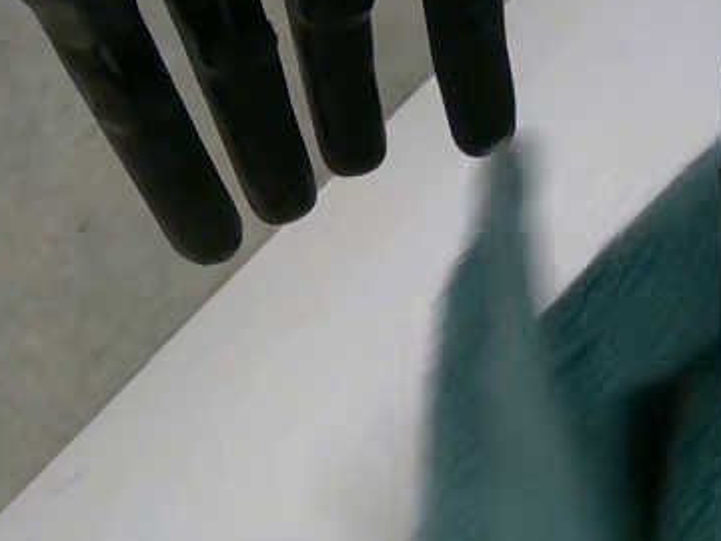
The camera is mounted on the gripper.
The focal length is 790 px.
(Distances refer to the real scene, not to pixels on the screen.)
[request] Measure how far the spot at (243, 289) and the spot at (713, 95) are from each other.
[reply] 0.351 m
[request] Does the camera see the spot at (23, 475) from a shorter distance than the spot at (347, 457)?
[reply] no
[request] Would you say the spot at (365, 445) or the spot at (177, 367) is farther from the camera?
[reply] the spot at (177, 367)
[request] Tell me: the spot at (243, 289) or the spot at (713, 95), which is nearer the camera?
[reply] the spot at (713, 95)
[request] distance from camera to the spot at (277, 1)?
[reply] 0.605 m
